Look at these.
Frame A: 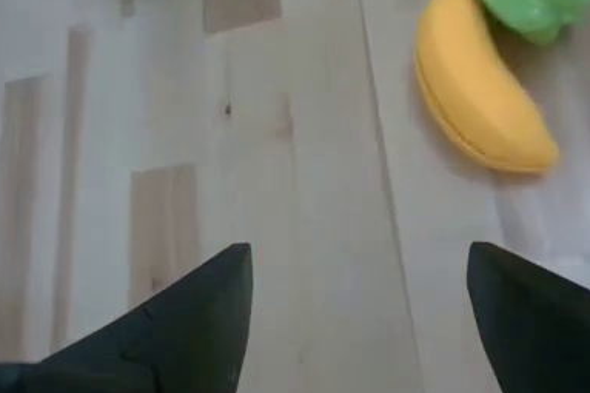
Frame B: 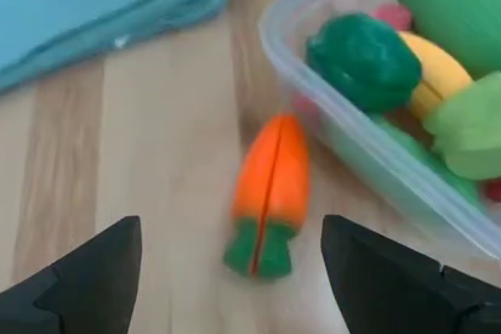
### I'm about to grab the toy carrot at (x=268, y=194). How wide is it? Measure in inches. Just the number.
1.4

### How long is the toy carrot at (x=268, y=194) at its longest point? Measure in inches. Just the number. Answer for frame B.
3.5

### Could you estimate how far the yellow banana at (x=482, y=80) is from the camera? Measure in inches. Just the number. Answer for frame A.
8.0

